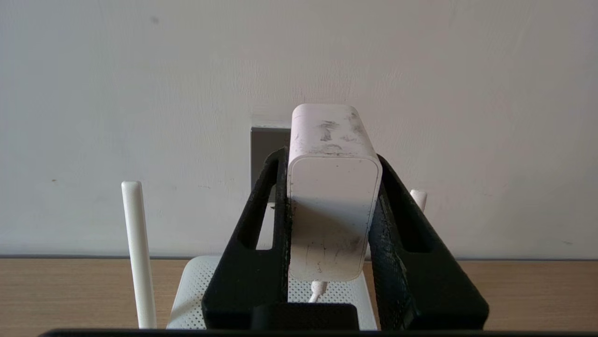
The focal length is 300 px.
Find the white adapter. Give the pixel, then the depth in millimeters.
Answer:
(334, 210), 99 millimeters

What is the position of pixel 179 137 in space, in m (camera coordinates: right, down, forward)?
(-0.114, -0.033, 0.288)

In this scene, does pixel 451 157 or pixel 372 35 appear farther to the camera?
pixel 451 157

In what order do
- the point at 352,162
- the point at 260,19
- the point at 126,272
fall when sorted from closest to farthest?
the point at 352,162 < the point at 260,19 < the point at 126,272

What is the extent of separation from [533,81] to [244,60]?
285mm

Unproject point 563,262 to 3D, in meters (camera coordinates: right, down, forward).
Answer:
(0.378, 0.130, 0.428)

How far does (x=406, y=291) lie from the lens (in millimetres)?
66

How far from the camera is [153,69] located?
0.25 meters

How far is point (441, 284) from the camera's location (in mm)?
67

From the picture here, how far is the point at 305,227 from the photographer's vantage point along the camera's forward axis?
10.4 centimetres

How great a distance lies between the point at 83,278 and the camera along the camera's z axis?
338 millimetres

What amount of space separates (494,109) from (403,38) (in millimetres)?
132

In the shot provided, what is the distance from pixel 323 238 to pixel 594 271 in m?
0.52

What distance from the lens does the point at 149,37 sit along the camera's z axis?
0.24 metres

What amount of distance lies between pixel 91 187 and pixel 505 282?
0.51m

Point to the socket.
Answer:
(264, 149)

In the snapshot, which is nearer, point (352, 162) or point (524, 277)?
point (352, 162)

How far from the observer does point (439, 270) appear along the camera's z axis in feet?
0.23

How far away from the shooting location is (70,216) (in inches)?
12.80
